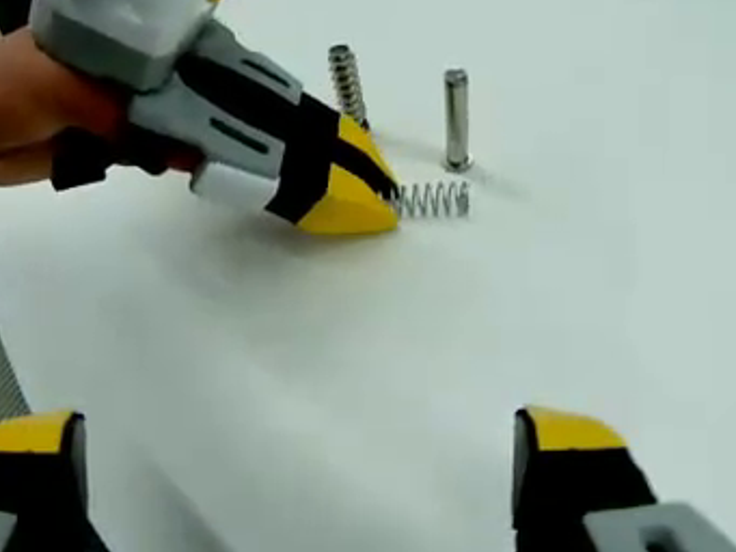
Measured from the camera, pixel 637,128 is 234 millimeters away.
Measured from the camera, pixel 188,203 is 253 millimeters away.
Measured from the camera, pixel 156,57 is 123 millimeters away.
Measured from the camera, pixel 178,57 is 143 millimeters away.
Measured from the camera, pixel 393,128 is 262 millimeters away.
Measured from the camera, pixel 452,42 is 303 millimeters away.
